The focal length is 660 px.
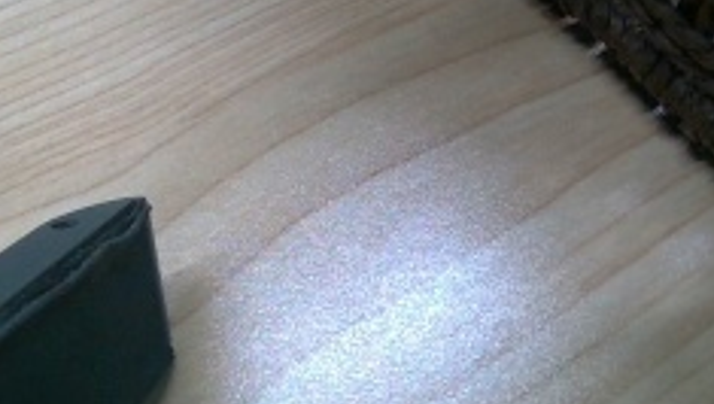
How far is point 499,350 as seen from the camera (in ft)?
0.308

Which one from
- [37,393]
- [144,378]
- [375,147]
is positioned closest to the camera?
[37,393]

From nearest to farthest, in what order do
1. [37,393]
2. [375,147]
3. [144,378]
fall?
[37,393] < [144,378] < [375,147]

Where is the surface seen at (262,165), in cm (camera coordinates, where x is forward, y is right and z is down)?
(11.2, -1.5, -0.6)

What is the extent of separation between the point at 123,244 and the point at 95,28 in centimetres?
6.4

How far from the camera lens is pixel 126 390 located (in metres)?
0.080

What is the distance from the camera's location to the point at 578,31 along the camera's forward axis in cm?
11.7

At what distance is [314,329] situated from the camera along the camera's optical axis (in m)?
0.099

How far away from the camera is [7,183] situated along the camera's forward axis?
0.378 ft

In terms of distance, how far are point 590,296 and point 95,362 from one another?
67 millimetres

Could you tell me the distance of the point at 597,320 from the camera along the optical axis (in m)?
0.094

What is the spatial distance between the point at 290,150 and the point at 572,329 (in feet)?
0.177

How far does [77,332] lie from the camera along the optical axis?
72 millimetres

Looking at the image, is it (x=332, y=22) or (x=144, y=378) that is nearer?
(x=144, y=378)

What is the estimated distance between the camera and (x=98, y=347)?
0.246 feet

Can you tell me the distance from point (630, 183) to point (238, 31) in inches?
2.91

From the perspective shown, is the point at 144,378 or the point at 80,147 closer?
the point at 144,378

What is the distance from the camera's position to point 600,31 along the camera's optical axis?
11.0 cm

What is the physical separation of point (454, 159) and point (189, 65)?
0.050m

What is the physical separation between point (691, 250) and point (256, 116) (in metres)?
0.074

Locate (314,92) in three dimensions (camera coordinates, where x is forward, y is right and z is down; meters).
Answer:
(0.117, -0.007, -0.019)

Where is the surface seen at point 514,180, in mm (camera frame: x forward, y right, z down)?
(105, 26, -3)

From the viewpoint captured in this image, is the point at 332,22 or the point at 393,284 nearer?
the point at 393,284
